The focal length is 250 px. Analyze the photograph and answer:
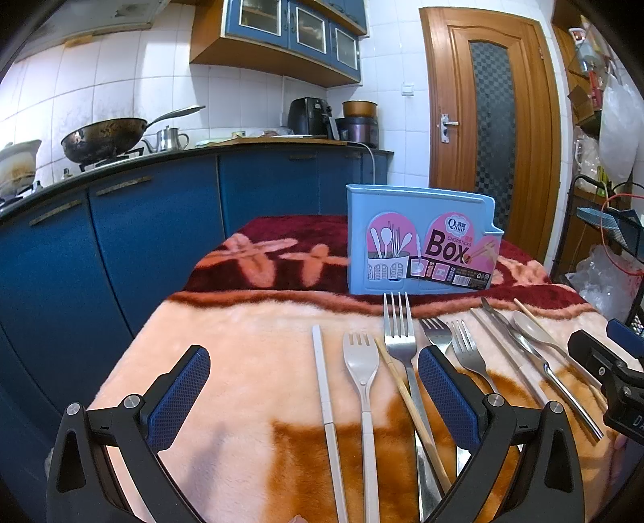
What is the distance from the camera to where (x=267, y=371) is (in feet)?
0.542

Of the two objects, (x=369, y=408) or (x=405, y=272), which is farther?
(x=405, y=272)

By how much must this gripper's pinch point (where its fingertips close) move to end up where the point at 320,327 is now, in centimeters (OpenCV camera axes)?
(0.3, 0.9, 7.5)

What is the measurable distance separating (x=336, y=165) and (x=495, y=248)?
3.163 feet

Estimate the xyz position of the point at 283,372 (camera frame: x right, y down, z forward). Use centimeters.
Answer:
(-2.3, 6.8, 16.5)

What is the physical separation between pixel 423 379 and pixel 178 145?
114.5 cm

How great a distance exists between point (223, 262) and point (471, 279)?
12.53 inches

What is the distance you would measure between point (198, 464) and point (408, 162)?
5.605 feet

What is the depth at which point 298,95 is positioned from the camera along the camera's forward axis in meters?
1.331

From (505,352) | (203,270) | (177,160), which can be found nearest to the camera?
(505,352)

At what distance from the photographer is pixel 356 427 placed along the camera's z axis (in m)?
0.125

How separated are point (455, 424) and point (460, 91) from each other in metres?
1.610

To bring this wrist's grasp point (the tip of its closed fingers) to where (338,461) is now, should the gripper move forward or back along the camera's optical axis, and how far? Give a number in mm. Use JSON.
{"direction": "back", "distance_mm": 27}

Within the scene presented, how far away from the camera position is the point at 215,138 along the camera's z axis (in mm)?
1037

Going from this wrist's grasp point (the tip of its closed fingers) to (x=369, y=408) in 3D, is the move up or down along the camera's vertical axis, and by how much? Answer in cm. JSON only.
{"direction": "down", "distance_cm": 4.7}

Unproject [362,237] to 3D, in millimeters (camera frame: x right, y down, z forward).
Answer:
(44, -37, 238)

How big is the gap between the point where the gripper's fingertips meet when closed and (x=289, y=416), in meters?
0.053

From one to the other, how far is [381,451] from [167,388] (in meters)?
0.113

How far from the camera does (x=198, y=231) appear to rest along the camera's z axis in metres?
0.643

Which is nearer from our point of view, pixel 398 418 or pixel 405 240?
pixel 398 418

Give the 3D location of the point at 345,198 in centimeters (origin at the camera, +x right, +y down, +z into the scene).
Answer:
(14.6, -38.4, 119.8)

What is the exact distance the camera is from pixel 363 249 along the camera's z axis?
24.3 cm

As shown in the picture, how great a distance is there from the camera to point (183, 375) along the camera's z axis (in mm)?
80

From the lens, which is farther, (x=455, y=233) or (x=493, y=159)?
(x=493, y=159)

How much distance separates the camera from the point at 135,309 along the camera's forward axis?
1.757 ft

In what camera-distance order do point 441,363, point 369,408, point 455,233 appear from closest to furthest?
point 441,363 < point 369,408 < point 455,233

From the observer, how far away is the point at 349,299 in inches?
9.77
